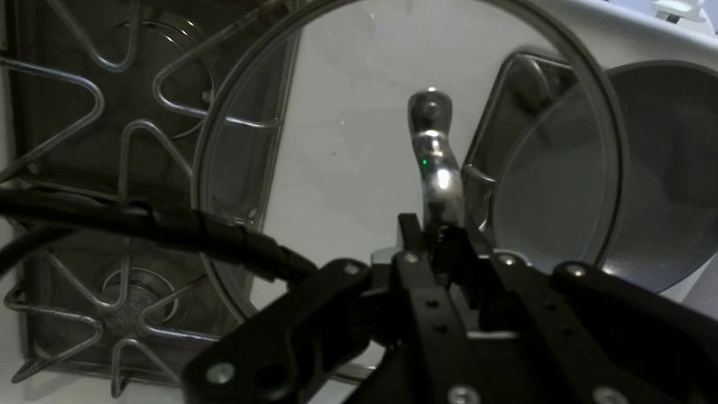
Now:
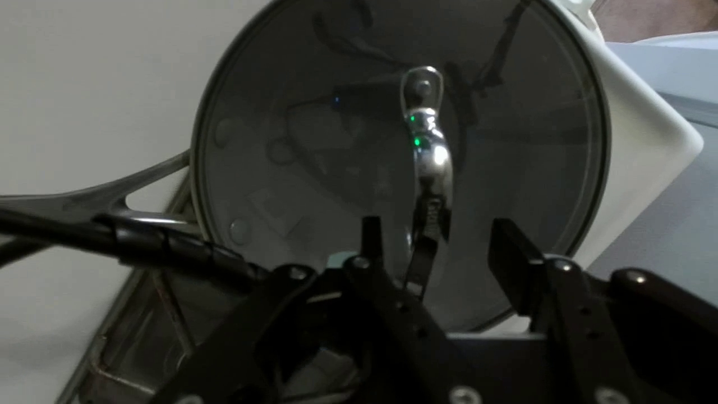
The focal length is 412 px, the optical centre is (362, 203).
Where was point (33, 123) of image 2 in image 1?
[344, 225]
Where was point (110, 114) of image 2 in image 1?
[388, 205]
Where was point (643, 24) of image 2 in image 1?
out of view
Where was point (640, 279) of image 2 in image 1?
on the gripper
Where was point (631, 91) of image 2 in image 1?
out of view
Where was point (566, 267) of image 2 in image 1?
on the gripper
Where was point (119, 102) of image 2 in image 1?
[393, 196]
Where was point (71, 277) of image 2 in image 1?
hidden
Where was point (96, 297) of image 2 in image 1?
hidden
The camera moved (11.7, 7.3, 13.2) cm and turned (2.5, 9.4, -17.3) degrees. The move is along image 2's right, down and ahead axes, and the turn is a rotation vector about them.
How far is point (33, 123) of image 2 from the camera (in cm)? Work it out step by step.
Match in image 1: (344, 225)
Lens distortion: small
With the camera's turn undone = (344, 225) rotated by (-2.5, -9.4, 17.3) degrees = (267, 227)
Parallax in x = 267 - 33 = 234 px
Pixels from centre = 267 - 362 = -95 px
Depth = (focal length * move right - pixels from centre * move ahead) / parallax = (412 * 11.7 - (-95) * 13.2) / 234 = (4820.4 - (-1254)) / 234 = 6074.4 / 234 = 26.0 cm
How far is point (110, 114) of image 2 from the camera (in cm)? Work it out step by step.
Match in image 1: (388, 205)
Lens distortion: small
With the camera's turn undone = (388, 205) rotated by (-2.5, -9.4, 17.3) degrees = (317, 220)
Parallax in x = 317 - 110 = 207 px
Pixels from centre = 317 - 362 = -45 px
Depth = (focal length * move right - pixels from centre * move ahead) / parallax = (412 * 11.7 - (-45) * 13.2) / 207 = (4820.4 - (-594)) / 207 = 5414.4 / 207 = 26.2 cm
